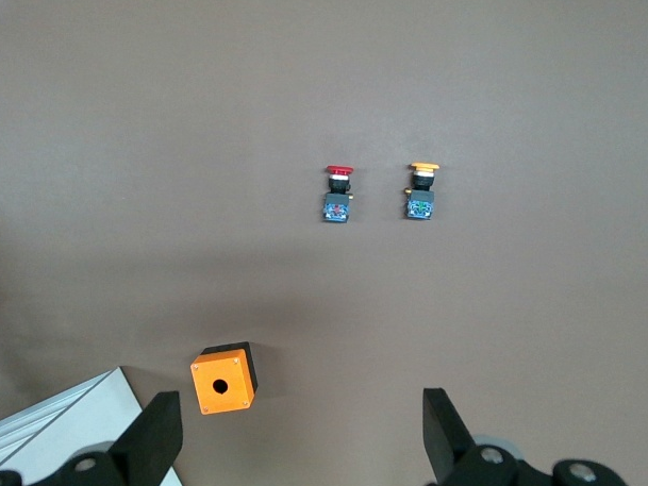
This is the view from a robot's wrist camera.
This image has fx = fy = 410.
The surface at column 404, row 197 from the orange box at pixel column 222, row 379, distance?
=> 36.7 cm or so.
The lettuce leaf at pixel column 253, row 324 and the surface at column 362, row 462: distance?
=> I can't tell, because I don't see any lettuce leaf.
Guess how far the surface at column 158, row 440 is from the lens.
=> 12.9 cm or so.
